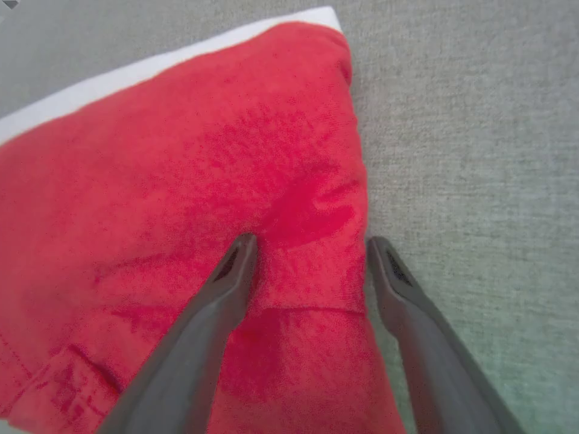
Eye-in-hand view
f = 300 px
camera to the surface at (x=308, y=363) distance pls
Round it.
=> approximately 4 in
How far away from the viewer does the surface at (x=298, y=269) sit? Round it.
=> approximately 4 in
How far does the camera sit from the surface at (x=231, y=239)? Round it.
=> approximately 5 in
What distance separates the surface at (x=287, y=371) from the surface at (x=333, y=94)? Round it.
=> approximately 4 in
